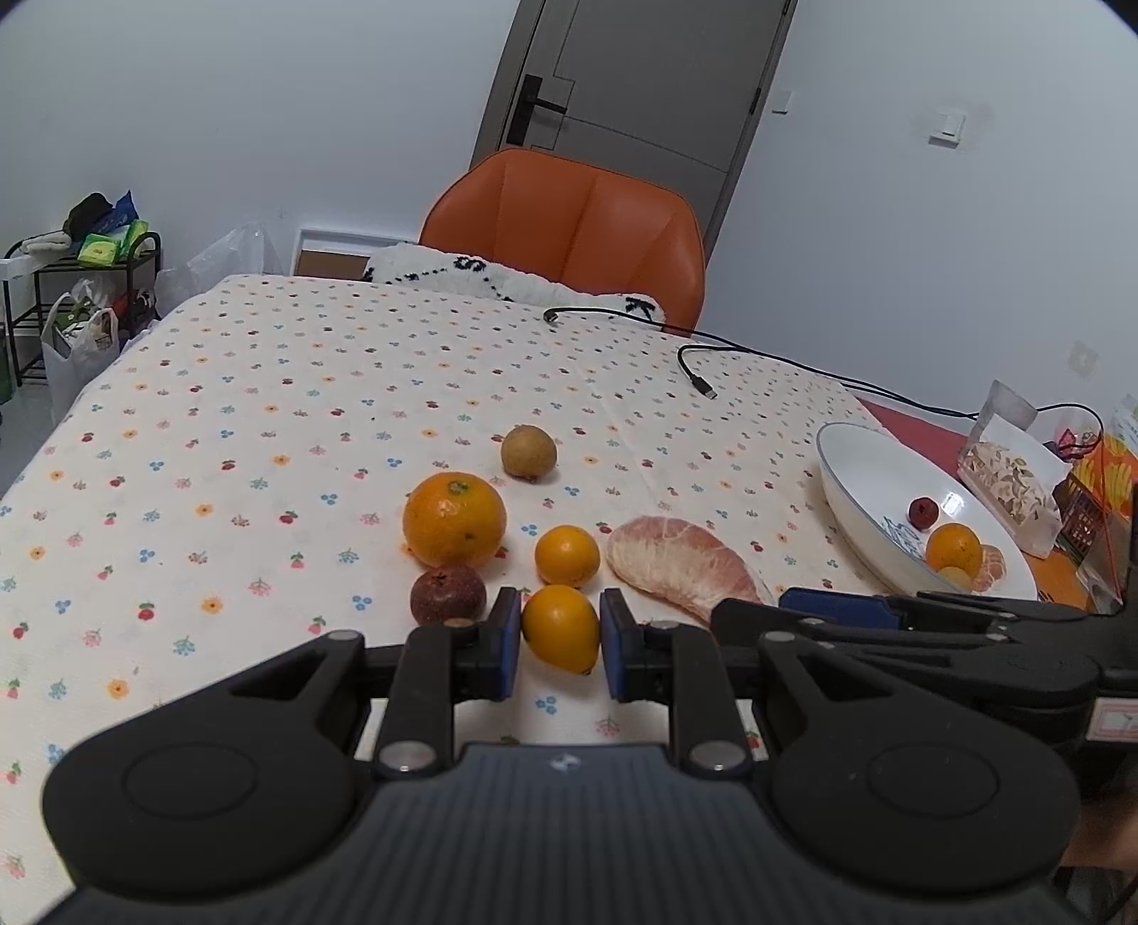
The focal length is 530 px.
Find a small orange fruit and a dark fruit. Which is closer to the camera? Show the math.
Small orange fruit: pixel (567, 557), depth ≈ 20.0 cm
Dark fruit: pixel (452, 592), depth ≈ 16.7 cm
Comparison: 16.7 < 20.0
Closer to the camera: dark fruit
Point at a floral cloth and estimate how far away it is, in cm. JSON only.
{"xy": [207, 515], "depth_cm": 18.0}
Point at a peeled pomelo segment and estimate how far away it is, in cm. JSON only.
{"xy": [666, 557], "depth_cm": 22.1}
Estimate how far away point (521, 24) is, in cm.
114.9
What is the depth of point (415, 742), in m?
0.063
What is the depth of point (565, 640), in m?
0.141
